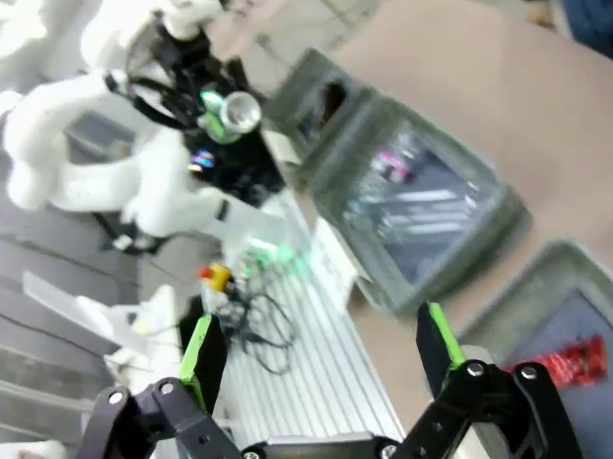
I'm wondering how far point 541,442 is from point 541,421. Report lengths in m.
0.006
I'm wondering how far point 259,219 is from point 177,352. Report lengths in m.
0.454
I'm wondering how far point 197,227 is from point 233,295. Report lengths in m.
0.228
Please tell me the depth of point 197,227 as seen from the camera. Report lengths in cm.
92.3
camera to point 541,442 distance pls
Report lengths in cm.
6.2
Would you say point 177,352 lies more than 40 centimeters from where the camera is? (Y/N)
Y
